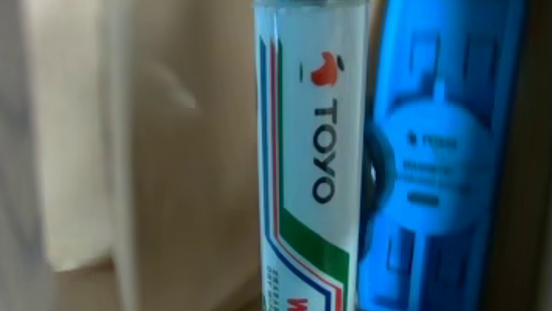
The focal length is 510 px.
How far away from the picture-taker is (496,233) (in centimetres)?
21.2

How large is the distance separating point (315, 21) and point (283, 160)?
18 mm

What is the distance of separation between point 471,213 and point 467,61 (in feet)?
0.198

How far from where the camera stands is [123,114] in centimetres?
18.0

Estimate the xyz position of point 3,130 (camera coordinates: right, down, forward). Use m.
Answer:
(-0.193, -0.017, 0.369)

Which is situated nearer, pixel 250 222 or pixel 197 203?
pixel 197 203

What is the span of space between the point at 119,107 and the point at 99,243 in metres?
0.161

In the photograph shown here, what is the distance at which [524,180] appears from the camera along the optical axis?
205mm

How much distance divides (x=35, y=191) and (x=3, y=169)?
35 millimetres

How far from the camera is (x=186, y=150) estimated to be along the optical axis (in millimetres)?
204

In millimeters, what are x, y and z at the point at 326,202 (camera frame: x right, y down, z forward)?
(7, 7, 70)

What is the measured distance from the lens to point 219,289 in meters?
0.229

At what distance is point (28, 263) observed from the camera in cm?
37.5

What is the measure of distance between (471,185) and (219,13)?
0.123 metres

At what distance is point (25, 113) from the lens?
0.356 meters

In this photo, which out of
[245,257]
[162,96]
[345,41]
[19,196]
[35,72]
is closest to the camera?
[345,41]

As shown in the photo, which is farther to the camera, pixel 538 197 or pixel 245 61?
pixel 245 61

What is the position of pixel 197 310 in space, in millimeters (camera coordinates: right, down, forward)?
(-34, 67, 217)

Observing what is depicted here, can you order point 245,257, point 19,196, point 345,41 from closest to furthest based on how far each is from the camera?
1. point 345,41
2. point 245,257
3. point 19,196

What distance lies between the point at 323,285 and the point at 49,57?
0.264m

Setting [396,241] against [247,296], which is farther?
[247,296]

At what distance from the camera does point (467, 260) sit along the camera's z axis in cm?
20.2

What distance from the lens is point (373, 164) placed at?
208 millimetres
